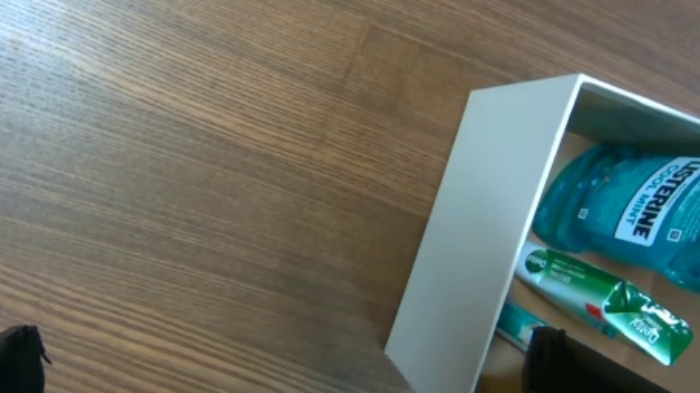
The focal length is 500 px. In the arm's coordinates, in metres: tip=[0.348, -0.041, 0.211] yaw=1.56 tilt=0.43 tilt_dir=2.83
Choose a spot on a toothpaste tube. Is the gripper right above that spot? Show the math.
Toothpaste tube: pixel (606, 302)
Spot straight below the gripper: (235, 209)
Gap right in the picture: about 0.186 m
Gap up in the picture: about -0.037 m
Picture right, in the arm's axes = (cos(yaw), sin(yaw)) = (cos(1.56), sin(1.56)) = (0.011, 1.000)
Picture up, in the arm's axes = (-sin(yaw), cos(yaw)) = (-1.000, 0.011)
Move = gap right * picture right + gap up * picture up = 0.186 * (0.011, 1.000) + (-0.037) * (-1.000, 0.011) = (0.039, 0.186) m
Goal = tip + move = (0.348, -0.041) + (0.039, 0.186) = (0.387, 0.145) m
Length of the move = sqrt(0.039^2 + 0.186^2) = 0.190 m
Lined up (within 0.02 m)? 0.190 >= 0.02, so no
